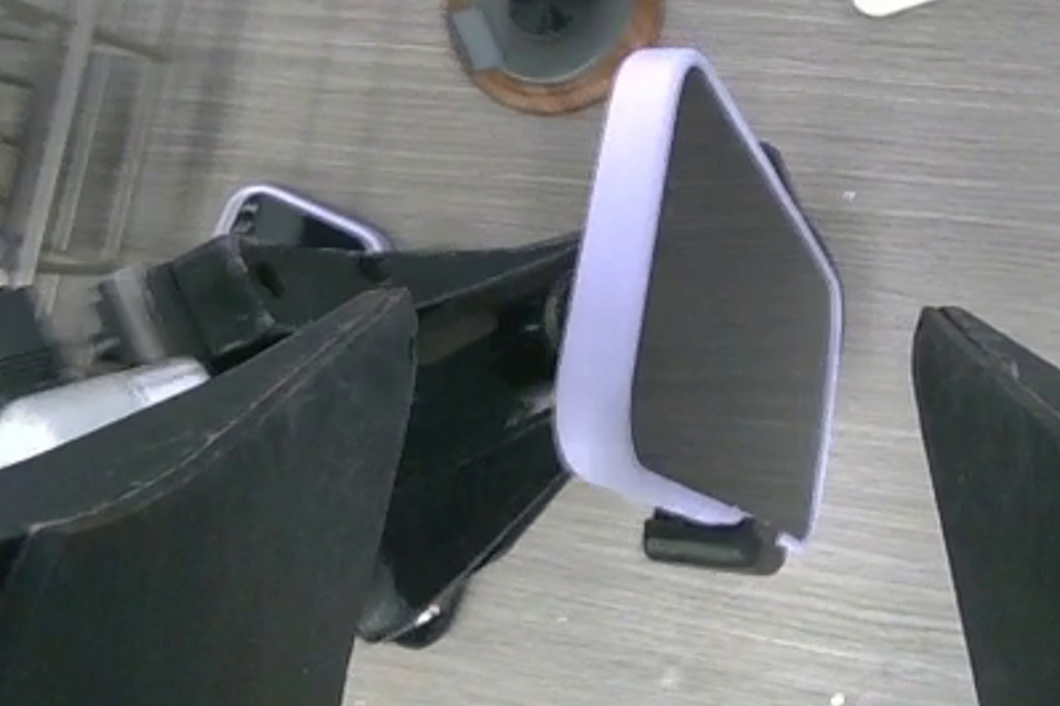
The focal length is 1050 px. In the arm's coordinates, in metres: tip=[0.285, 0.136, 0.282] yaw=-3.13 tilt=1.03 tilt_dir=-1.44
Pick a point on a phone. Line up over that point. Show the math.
Phone: pixel (262, 211)
Where the gripper would land: (686, 333)
Gap right in the image ~ -0.222 m
Gap up in the image ~ 0.055 m
Image right, in the arm's axes = (cos(yaw), sin(yaw)) = (cos(-3.13), sin(-3.13)) = (-1.000, -0.012)
Image up, in the arm's axes = (-sin(yaw), cos(yaw)) = (0.012, -1.000)
Move = gap right * image right + gap up * image up = -0.222 * (-1.000, -0.012) + 0.055 * (0.012, -1.000) = (0.223, -0.052) m
Goal = tip + move = (0.285, 0.136) + (0.223, -0.052) = (0.508, 0.084) m
Length of the move = sqrt(0.223**2 + (-0.052)**2) = 0.229 m
Lined up before moving (within 0.02 m)? 0.229 >= 0.02, so no
